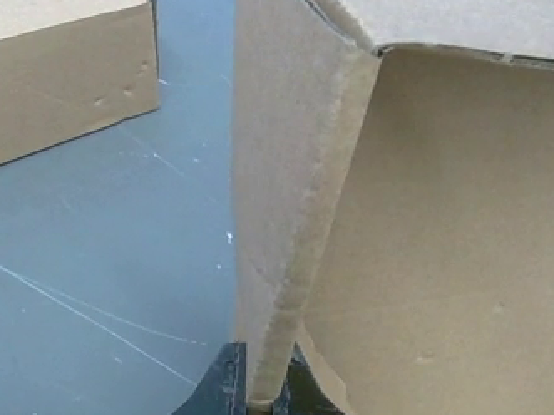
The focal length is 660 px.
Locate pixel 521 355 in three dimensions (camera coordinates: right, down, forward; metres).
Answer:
(0.081, 0.049, 0.215)

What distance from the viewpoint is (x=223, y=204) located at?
31.9 cm

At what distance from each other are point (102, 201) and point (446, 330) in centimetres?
17.8

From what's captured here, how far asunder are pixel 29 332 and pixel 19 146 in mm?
105

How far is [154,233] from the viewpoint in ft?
0.99

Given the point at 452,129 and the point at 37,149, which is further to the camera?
the point at 37,149

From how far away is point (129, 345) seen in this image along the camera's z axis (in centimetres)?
25.6

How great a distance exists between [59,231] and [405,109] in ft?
0.62

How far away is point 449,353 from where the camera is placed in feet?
0.68

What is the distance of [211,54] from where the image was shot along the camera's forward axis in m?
0.41

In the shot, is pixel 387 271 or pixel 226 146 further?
pixel 226 146

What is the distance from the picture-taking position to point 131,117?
0.36m

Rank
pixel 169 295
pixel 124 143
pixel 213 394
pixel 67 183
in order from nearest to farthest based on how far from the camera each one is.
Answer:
1. pixel 213 394
2. pixel 169 295
3. pixel 67 183
4. pixel 124 143

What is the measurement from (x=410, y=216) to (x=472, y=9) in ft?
0.30

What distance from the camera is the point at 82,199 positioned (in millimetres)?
310

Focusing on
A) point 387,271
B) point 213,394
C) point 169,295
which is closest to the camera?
point 213,394

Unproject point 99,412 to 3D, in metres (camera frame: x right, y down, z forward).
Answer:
(-0.066, 0.076, 0.235)

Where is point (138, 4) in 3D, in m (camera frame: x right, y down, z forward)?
(-0.067, -0.097, 0.321)

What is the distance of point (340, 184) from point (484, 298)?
13.1 cm

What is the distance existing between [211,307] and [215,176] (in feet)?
0.27

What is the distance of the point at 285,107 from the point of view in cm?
9.8

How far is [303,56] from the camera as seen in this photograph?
90mm

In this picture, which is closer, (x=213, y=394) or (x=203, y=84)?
(x=213, y=394)
